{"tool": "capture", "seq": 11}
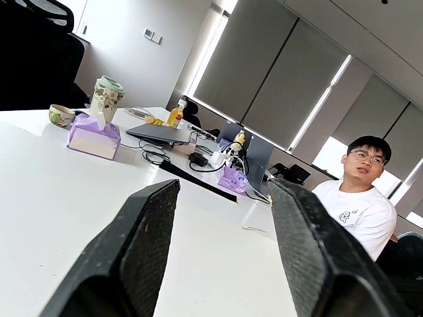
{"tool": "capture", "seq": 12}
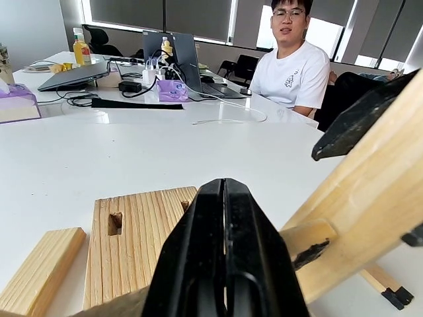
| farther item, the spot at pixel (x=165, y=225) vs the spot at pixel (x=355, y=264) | The spot at pixel (x=165, y=225). |
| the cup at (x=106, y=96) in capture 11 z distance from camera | 64.7 cm. |
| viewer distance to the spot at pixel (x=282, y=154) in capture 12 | 50.0 cm. |
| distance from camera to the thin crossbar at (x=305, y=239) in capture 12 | 9.0 cm. |
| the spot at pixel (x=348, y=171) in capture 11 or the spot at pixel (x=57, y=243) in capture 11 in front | The spot at pixel (x=57, y=243) in capture 11. |
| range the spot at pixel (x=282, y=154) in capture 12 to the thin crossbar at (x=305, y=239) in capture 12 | 43.3 cm. |
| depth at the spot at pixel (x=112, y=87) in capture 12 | 84.1 cm. |
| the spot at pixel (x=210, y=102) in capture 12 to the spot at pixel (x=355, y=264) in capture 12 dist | 83.4 cm. |
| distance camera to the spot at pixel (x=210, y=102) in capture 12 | 85.3 cm. |
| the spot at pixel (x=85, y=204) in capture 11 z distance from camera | 32.9 cm. |
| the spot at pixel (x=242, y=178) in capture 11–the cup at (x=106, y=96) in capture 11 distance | 54.3 cm. |
